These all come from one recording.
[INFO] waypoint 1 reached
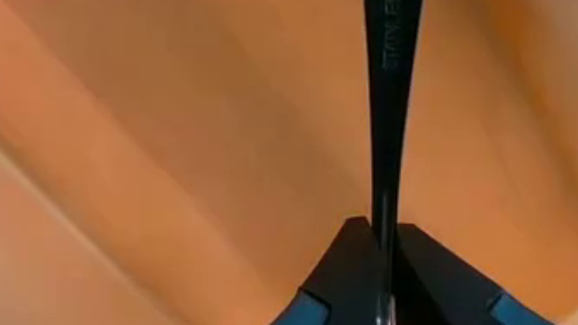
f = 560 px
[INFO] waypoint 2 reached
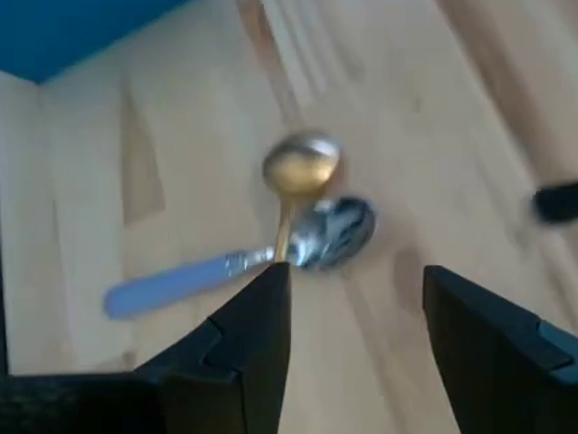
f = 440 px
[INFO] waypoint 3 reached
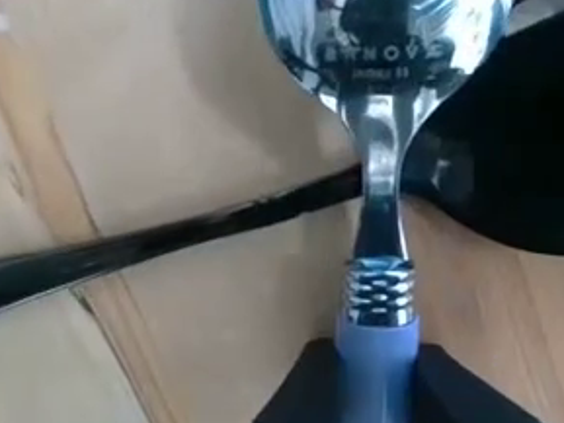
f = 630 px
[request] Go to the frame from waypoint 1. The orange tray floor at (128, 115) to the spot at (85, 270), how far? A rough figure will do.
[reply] Roughly 4 centimetres in a straight line.
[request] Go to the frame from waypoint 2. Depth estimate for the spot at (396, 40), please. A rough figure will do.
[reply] Close to 22 centimetres.
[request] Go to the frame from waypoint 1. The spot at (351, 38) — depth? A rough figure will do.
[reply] About 13 centimetres.
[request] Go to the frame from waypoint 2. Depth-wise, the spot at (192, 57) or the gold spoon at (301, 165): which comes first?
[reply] The gold spoon at (301, 165), I think.
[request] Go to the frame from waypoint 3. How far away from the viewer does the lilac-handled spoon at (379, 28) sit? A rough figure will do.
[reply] 7 centimetres or so.
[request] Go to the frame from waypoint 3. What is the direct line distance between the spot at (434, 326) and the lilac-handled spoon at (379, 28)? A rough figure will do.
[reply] About 5 centimetres.
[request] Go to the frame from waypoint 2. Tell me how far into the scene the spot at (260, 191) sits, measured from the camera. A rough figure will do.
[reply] Roughly 24 centimetres from the viewpoint.
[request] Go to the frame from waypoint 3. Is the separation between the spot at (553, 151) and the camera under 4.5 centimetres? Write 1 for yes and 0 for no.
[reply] 0
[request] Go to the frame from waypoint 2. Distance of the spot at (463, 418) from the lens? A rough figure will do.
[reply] Somewhere near 8 centimetres.
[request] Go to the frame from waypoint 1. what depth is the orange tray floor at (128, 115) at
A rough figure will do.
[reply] It's 13 centimetres away.
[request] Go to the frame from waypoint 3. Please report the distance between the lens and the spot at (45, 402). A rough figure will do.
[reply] That's 11 centimetres.
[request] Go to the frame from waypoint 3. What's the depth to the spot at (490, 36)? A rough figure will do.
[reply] It's roughly 7 centimetres from the lens.
